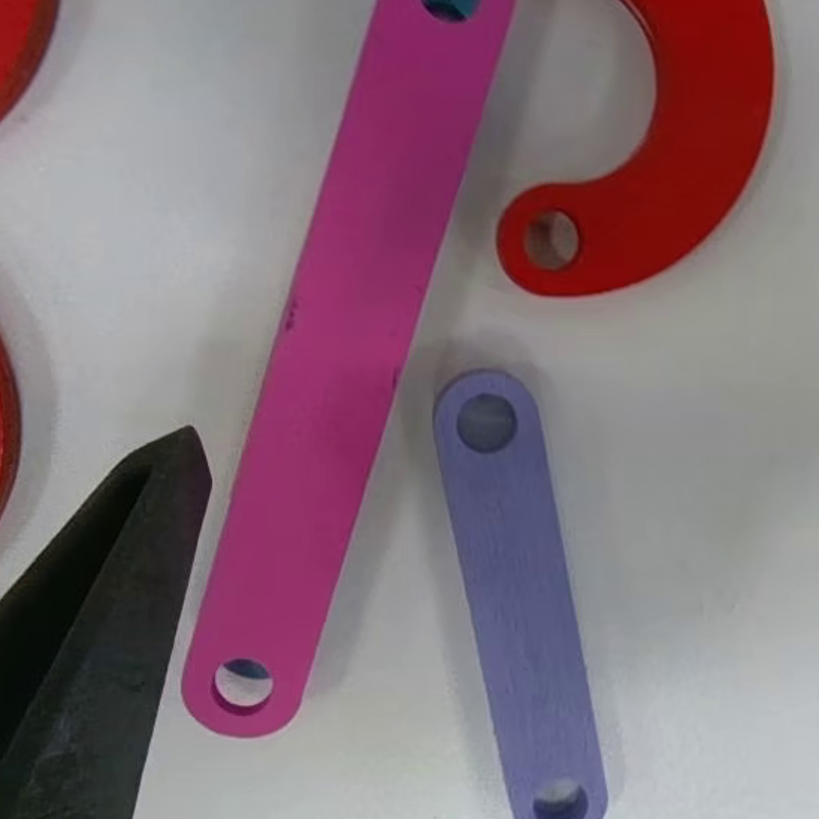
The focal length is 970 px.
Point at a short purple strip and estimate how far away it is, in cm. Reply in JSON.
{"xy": [520, 606], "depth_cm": 16.7}
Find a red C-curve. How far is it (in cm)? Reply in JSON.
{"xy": [677, 141], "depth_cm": 15.6}
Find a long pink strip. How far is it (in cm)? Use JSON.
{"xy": [350, 350], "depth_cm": 15.3}
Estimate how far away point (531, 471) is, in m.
0.163
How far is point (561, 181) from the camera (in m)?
0.161
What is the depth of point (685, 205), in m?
0.158
